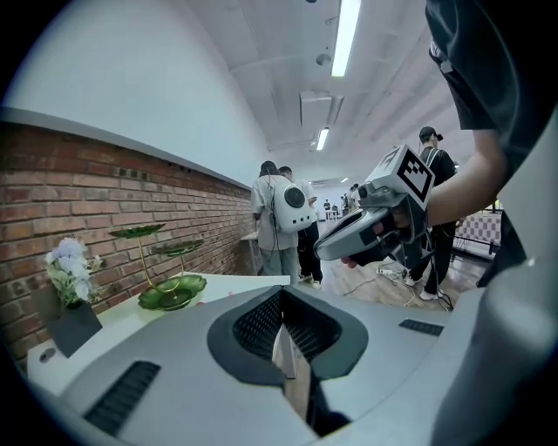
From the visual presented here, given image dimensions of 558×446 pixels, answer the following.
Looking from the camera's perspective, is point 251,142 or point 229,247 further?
point 251,142

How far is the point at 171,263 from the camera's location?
652 mm

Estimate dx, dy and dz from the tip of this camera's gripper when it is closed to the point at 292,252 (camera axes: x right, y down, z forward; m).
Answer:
(0.109, 0.224, 1.114)

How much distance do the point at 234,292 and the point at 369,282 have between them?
1745mm

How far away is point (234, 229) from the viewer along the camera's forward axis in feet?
4.913

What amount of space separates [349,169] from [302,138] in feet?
7.112

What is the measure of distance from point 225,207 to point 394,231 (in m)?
1.436

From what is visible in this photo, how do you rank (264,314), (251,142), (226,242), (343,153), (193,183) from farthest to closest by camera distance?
(343,153), (251,142), (226,242), (193,183), (264,314)

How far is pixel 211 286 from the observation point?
468 mm

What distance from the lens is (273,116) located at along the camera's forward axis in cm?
236.9

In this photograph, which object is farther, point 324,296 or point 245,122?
point 245,122

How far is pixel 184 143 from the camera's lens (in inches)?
25.73

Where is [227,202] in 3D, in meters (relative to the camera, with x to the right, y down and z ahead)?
(-0.594, -0.230, 1.412)

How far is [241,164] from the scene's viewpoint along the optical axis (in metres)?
1.550

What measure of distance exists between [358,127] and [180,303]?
15.882 ft

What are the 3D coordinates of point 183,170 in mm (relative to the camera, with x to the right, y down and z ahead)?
(-712, -389, 808)

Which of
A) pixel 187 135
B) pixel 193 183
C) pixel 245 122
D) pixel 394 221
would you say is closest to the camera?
pixel 394 221

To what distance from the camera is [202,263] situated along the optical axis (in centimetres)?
92.1

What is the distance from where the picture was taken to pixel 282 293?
9.7 cm

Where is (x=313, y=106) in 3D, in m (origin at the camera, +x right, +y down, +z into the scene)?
(0.571, -1.996, 1.789)

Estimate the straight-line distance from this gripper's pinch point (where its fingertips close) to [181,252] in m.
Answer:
0.436

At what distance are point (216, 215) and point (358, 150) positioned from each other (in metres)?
5.136

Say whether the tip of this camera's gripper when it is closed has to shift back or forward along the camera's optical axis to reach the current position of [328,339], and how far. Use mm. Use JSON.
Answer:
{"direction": "back", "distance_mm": 57}

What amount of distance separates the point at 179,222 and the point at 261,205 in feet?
2.110

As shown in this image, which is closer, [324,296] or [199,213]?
[324,296]

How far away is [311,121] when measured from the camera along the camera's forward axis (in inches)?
87.55

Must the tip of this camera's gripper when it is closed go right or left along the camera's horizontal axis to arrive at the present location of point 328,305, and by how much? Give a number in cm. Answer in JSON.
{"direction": "right", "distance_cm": 1.9}
